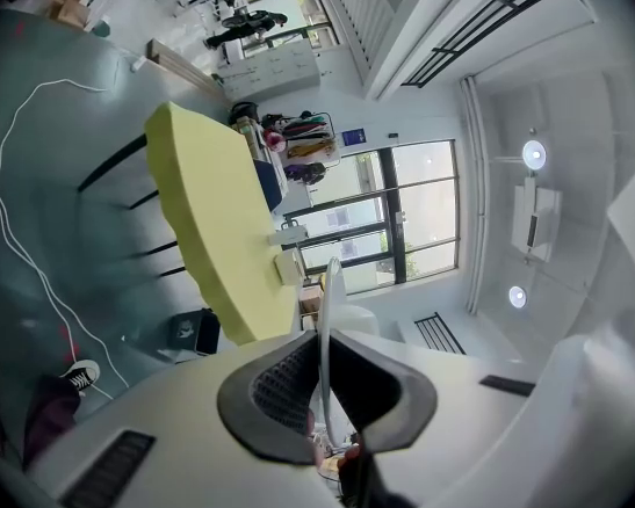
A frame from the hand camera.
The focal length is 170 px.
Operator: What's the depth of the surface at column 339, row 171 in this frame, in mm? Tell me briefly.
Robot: Along the camera's viewing axis, the surface at column 339, row 171 is 3613 mm out.
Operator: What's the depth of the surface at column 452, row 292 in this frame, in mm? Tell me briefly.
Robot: Along the camera's viewing axis, the surface at column 452, row 292 is 4471 mm out.
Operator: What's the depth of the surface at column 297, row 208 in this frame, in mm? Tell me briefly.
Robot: Along the camera's viewing axis, the surface at column 297, row 208 is 3496 mm out.
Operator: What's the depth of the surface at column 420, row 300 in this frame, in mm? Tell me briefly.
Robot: Along the camera's viewing axis, the surface at column 420, row 300 is 4572 mm out.
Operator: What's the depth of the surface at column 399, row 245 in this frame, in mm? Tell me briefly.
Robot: Along the camera's viewing axis, the surface at column 399, row 245 is 4232 mm out.
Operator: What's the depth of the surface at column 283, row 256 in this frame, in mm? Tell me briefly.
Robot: Along the camera's viewing axis, the surface at column 283, row 256 is 1013 mm out.
